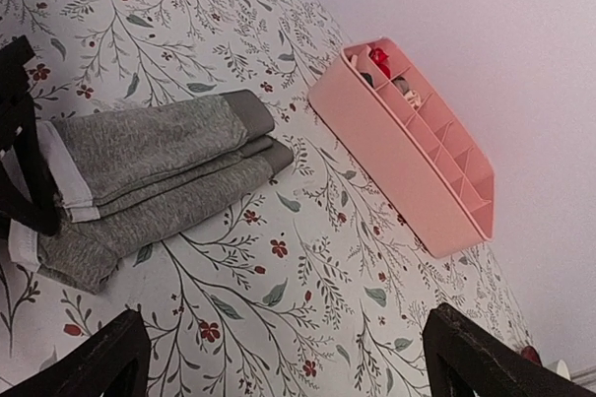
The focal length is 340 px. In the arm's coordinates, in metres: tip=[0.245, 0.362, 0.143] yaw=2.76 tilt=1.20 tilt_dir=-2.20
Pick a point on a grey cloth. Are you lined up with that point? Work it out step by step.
Grey cloth: at (146, 145)
Going straight down, the gripper lands at: (171, 355)
Error right in the image ≈ -0.048 m
Error up in the image ≈ 0.137 m
Image right, in the arm's axes = (cos(yaw), sin(yaw)) = (cos(2.76), sin(2.76)) = (-0.928, 0.372)
Image up, in the arm's axes = (-sin(yaw), cos(yaw)) = (-0.372, -0.928)
Move = error right × image right + error up × image up = -0.048 × (-0.928, 0.372) + 0.137 × (-0.372, -0.928) = (-0.006, -0.145) m
New position = tip + move = (0.245, 0.362) + (-0.006, -0.145) = (0.239, 0.217) m
Distance to move = √((-0.006)² + (-0.145)²) = 0.145 m
Lined up (within 0.02 m)? 0.145 ≥ 0.02, so no
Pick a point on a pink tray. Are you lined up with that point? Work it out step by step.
Pink tray: at (420, 155)
Going straight down, the gripper lands at: (171, 355)
Error right in the image ≈ 0.219 m
Error up in the image ≈ 0.207 m
Image right, in the arm's axes = (cos(yaw), sin(yaw)) = (cos(2.76), sin(2.76)) = (-0.928, 0.372)
Image up, in the arm's axes = (-sin(yaw), cos(yaw)) = (-0.372, -0.928)
Move = error right × image right + error up × image up = 0.219 × (-0.928, 0.372) + 0.207 × (-0.372, -0.928) = (-0.280, -0.111) m
New position = tip + move = (0.245, 0.362) + (-0.280, -0.111) = (-0.035, 0.251) m
Distance to move = √((-0.280)² + (-0.111)²) = 0.301 m
Lined up (within 0.02 m)? 0.301 ≥ 0.02, so no
